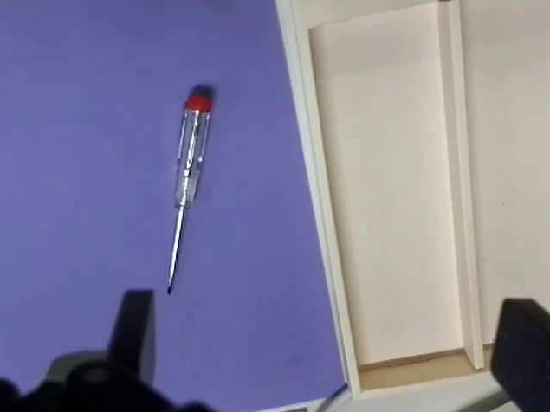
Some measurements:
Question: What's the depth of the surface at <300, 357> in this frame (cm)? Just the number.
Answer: 46.8

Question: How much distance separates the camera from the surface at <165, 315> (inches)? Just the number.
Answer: 17.7

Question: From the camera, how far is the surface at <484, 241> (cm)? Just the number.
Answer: 44.9

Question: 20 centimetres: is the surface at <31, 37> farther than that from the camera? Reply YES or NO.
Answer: YES

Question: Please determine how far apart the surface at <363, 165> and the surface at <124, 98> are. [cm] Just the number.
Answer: 16.1

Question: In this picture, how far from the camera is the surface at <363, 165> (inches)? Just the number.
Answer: 16.8

